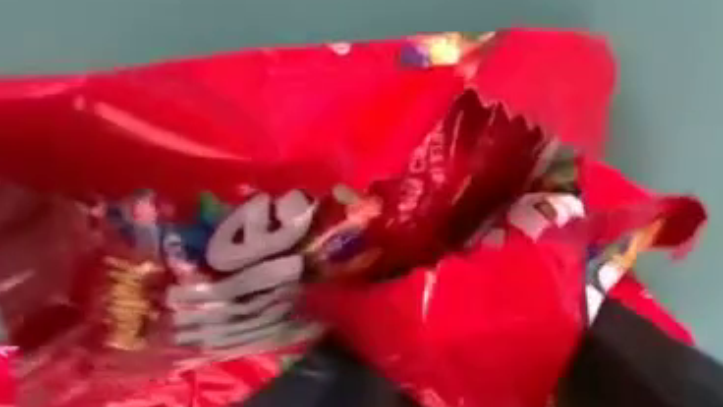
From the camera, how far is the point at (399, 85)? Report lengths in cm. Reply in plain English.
Along the camera's viewing axis, the point at (399, 85) is 7.3 cm out.
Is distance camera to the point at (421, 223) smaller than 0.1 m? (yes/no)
yes
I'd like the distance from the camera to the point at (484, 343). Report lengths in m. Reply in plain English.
The point at (484, 343) sits 0.073 m from the camera.
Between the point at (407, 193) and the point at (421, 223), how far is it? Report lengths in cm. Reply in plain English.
Straight-line distance, the point at (421, 223) to the point at (407, 193): 0.5 cm.
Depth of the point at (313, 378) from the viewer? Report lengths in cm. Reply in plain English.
The point at (313, 378) has a depth from the camera of 6.9 cm.
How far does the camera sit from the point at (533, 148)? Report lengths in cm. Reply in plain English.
Along the camera's viewing axis, the point at (533, 148) is 7.9 cm out.
